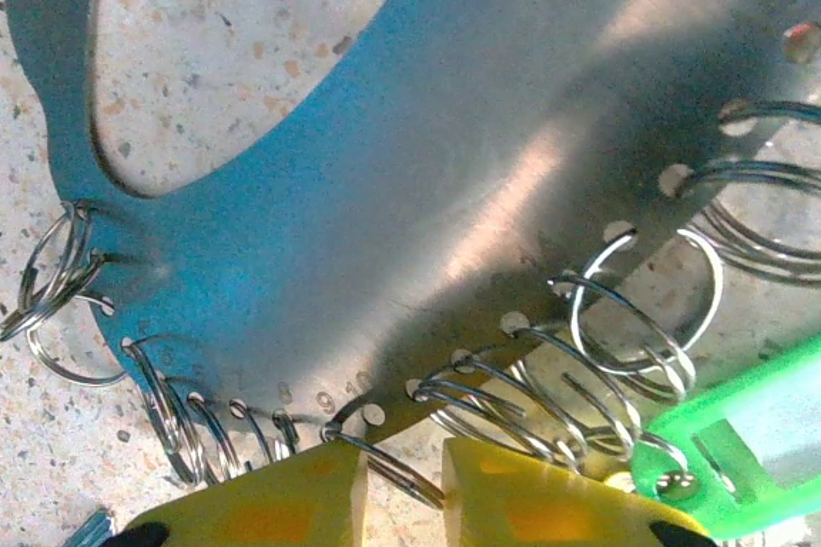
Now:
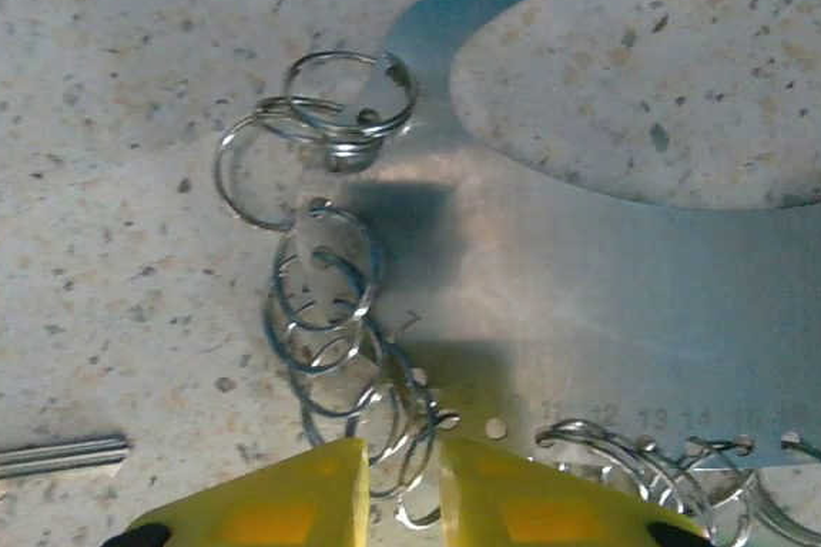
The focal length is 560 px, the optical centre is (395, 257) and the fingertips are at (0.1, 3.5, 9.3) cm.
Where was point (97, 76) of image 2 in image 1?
out of view
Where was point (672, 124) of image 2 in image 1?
out of view
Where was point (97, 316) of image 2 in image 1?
[33, 431]
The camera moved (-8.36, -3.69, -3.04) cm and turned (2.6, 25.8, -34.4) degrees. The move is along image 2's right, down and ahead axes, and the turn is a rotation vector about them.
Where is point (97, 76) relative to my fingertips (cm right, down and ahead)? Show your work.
In image 1: out of view, so can't triangulate
Estimated depth ~ 10.3 cm
Right of the camera = (x - centre x) * depth / focal length = (97 - 395) * 10.3 / 560 = -5.5 cm
Down from the camera = (y - centre y) * depth / focal length = (76 - 257) * 10.3 / 560 = -3.3 cm
Offset = (right, down, depth) - fingertips = (-5.5, -3.3, 10.3) - (0.1, 3.5, 9.3) = (-5.6, -6.8, 1.0) cm
Is that point where the fingertips would close? no
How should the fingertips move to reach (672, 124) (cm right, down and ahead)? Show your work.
In image 1: out of view, so can't triangulate
Estimated depth ~ 10.7 cm
Right of the camera = (x - centre x) * depth / focal length = (672 - 395) * 10.7 / 560 = 5.3 cm
Down from the camera = (y - centre y) * depth / focal length = (124 - 257) * 10.7 / 560 = -2.5 cm
Offset = (right, down, depth) - fingertips = (5.3, -2.5, 10.7) - (0.1, 3.5, 9.3) = (5.2, -6.0, 1.4) cm
Is that point where the fingertips would close? no
